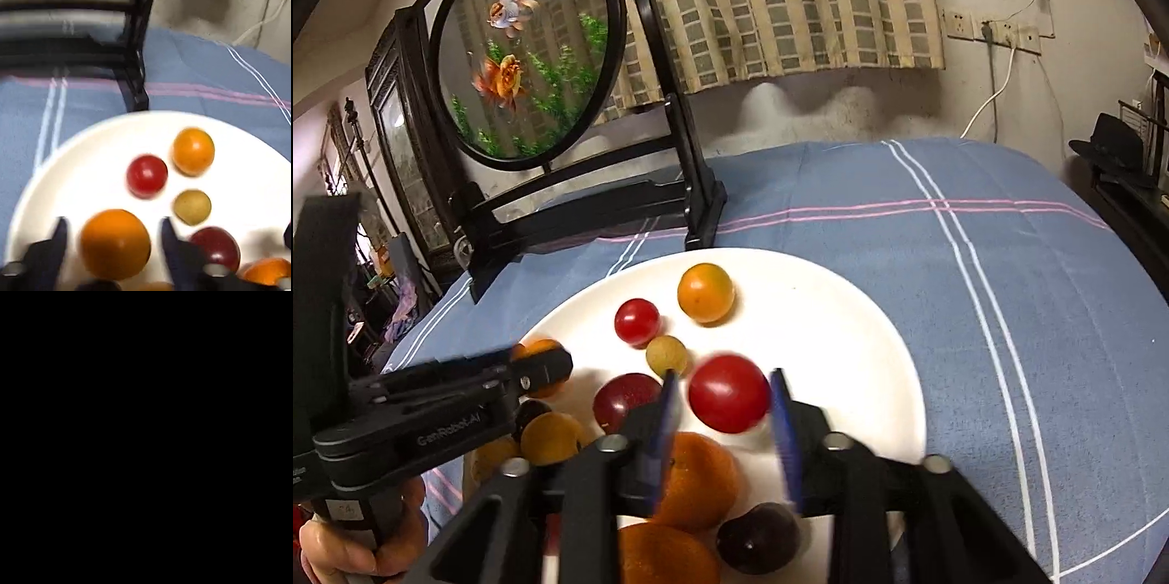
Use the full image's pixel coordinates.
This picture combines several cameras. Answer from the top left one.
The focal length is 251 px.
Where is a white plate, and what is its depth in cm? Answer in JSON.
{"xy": [256, 161], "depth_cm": 20.8}
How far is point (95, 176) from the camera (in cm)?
18.0
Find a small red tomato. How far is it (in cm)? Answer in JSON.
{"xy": [147, 176], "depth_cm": 17.3}
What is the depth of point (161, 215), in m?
0.179
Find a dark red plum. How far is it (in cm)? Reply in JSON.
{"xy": [217, 250], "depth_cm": 12.7}
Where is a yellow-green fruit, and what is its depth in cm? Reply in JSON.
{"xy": [191, 206], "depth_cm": 16.6}
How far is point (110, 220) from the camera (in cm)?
11.1
